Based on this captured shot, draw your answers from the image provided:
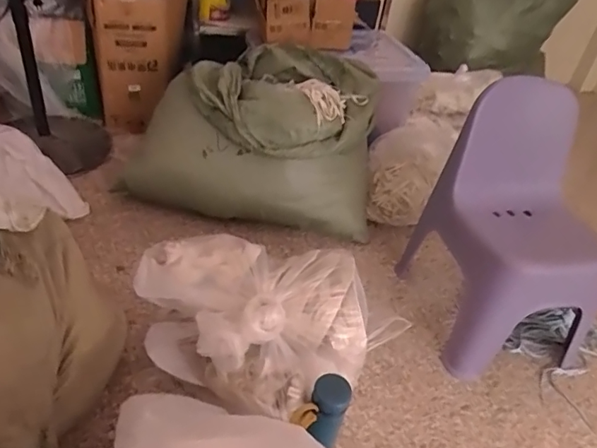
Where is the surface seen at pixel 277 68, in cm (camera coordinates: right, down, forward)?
(-6.2, -45.7, 142.9)

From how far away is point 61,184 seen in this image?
142.0 cm

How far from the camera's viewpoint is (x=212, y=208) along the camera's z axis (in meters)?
1.40

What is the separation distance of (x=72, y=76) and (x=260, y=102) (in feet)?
2.34

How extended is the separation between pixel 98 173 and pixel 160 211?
28.8 centimetres

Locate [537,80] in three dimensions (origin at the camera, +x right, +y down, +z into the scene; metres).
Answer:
(0.498, -0.298, 1.006)

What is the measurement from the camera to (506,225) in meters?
1.13

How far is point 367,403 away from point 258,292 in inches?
14.18

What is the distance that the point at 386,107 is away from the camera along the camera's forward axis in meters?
1.66

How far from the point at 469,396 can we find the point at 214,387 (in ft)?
1.84

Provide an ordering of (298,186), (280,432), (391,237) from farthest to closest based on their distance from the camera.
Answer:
(391,237) → (298,186) → (280,432)

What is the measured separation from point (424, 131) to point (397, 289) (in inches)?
23.96

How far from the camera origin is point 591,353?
120.1 centimetres

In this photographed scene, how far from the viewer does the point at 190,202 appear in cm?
140.0

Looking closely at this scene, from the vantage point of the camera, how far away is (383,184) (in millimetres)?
1419

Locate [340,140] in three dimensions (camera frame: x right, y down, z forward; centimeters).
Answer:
(11.1, -21.7, 127.3)

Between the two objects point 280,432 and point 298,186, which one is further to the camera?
point 298,186

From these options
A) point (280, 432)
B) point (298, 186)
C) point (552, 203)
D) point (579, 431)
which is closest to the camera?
point (280, 432)

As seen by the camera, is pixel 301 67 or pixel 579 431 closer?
pixel 579 431

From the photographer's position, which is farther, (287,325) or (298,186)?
(298,186)

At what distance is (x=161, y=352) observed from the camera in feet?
3.29

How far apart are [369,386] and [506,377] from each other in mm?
332

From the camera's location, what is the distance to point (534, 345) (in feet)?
3.93
